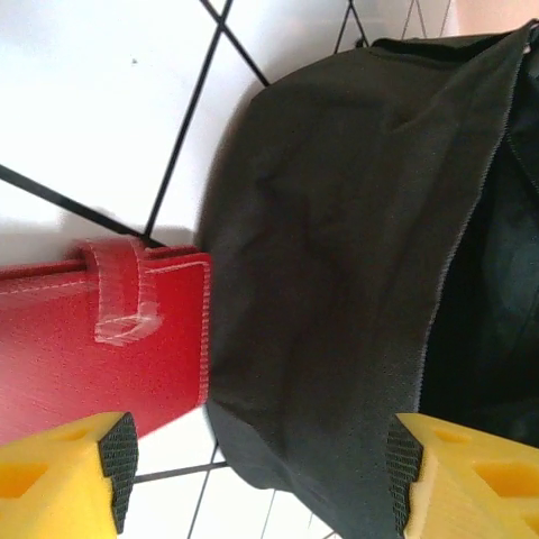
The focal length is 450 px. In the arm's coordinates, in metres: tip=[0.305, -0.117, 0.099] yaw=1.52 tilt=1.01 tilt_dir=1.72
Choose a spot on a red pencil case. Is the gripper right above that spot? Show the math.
Red pencil case: pixel (78, 348)
Where the gripper would land: (48, 347)
Offset right in the picture ≈ 0.009 m
Offset up in the picture ≈ -0.005 m
Picture right, in the arm's axes = (cos(yaw), sin(yaw)) = (cos(1.52), sin(1.52)) = (0.051, 0.999)
Picture up, in the arm's axes = (-sin(yaw), cos(yaw)) = (-0.999, 0.051)
Move = offset right × picture right + offset up × picture up = 0.009 × (0.051, 0.999) + (-0.005) × (-0.999, 0.051) = (0.005, 0.009) m
Goal = tip + move = (0.305, -0.117) + (0.005, 0.009) = (0.310, -0.108) m
Length of the move = √(0.005² + 0.009²) = 0.010 m
Lined up (within 0.02 m)? 0.010 < 0.02, so yes
